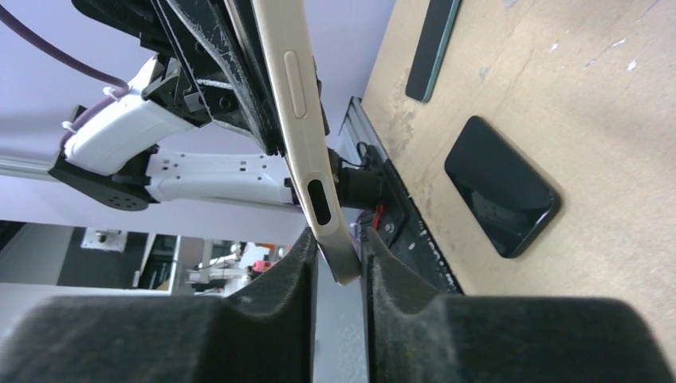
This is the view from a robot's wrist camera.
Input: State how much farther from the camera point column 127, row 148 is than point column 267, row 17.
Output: 306mm
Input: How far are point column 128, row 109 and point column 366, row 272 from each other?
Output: 322mm
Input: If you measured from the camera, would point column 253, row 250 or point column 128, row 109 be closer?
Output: point column 128, row 109
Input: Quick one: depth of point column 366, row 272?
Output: 123mm
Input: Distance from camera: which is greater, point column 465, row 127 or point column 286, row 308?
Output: point column 465, row 127
